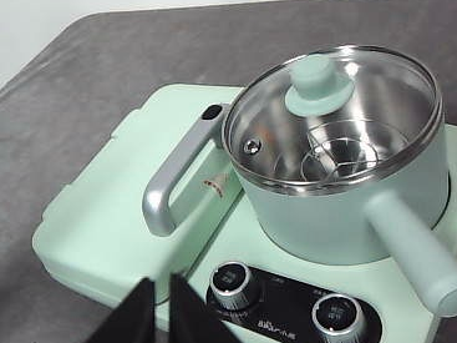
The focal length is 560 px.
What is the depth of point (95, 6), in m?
1.122
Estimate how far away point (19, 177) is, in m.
0.792
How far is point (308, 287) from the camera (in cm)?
41.8
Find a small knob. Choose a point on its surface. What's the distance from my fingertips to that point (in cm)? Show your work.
Where the fingertips would meet: at (164, 295), depth ≈ 12.3 cm
Small knob: at (233, 286), depth ≈ 42.6 cm
Ahead = object depth - fingertip depth = 42.6 - 12.3 = 30.3 cm
Right of the fingertips ≈ 5.5 cm
Down from the fingertips ≈ 6.6 cm
Total distance = √(ahead² + right² + down²) = √(30.3² + 5.5² + 6.6²) = 31.5 cm
